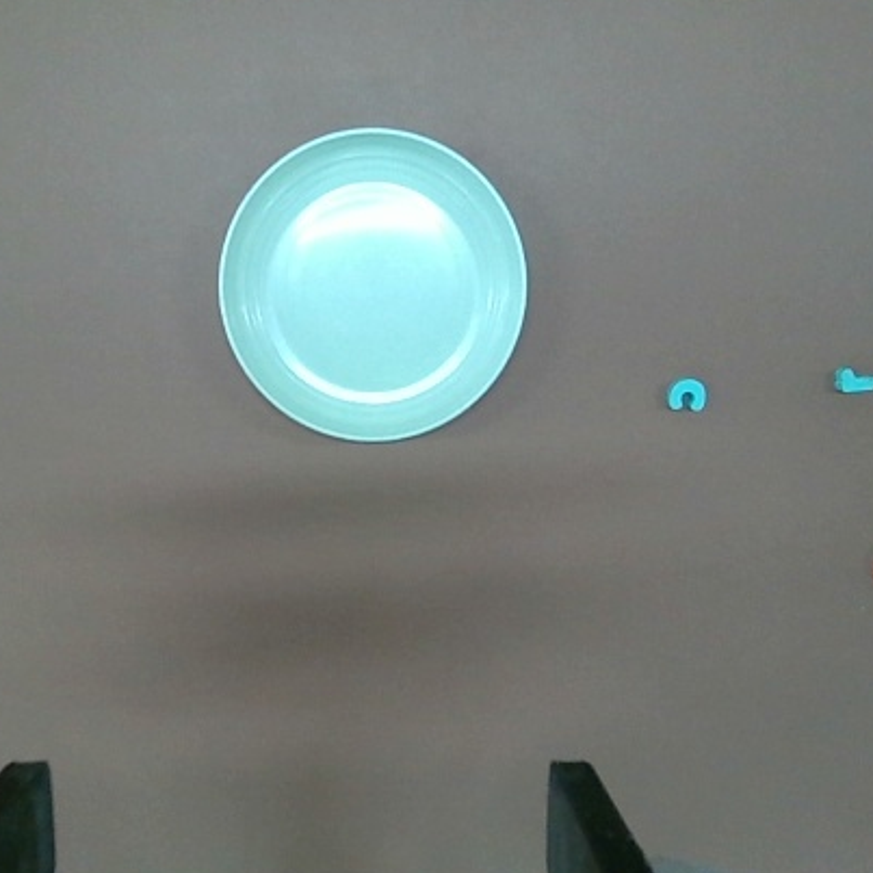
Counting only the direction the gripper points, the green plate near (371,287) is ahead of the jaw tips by 0.406 meters.
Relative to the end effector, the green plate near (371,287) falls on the right.
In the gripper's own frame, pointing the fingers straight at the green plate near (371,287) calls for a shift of 0.020 meters right and 0.143 meters up.
